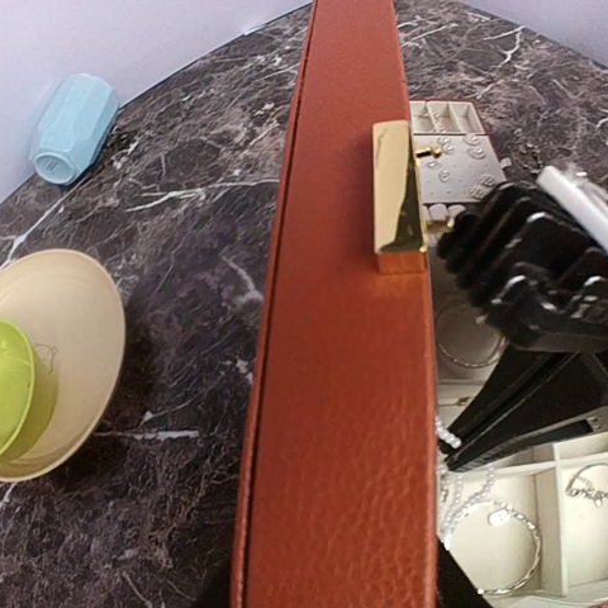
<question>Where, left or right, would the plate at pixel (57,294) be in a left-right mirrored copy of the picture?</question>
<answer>Right.</answer>
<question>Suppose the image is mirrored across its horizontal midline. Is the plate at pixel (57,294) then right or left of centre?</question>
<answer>Left.</answer>
